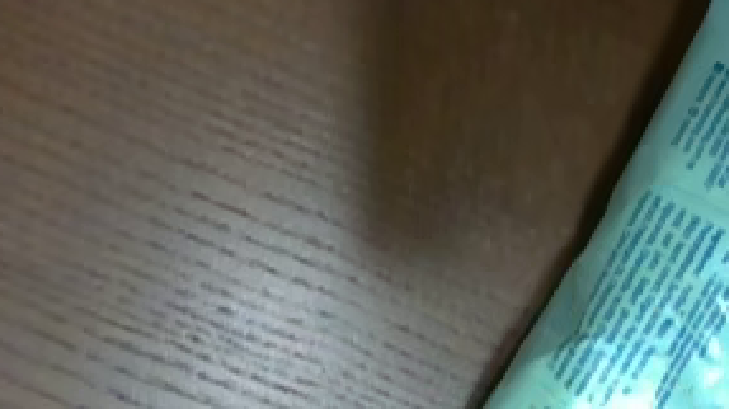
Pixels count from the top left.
How far into the scene is the point at (x=227, y=130), counting from the camera (mm)?
Answer: 174 mm.
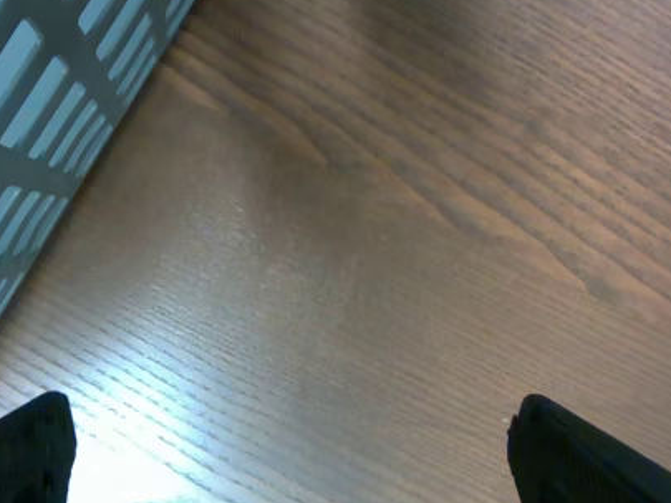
How far into the scene is the point at (x=509, y=184), counting from the camera (mm)?
Answer: 307 mm.
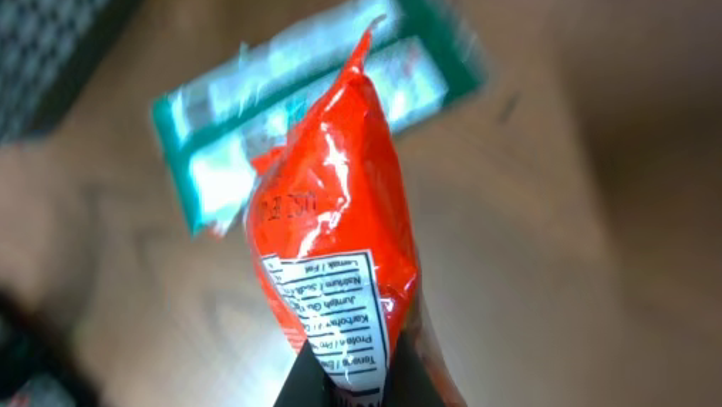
How far into the scene is the point at (x=549, y=164), counting from the camera (mm)?
Answer: 379 mm.
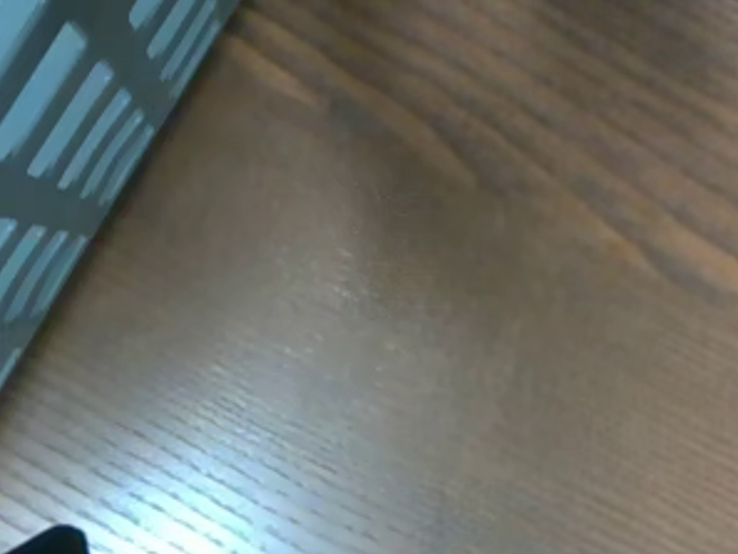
How far into the scene is the point at (x=304, y=6), counting from the camera (mm)?
Answer: 292 mm.
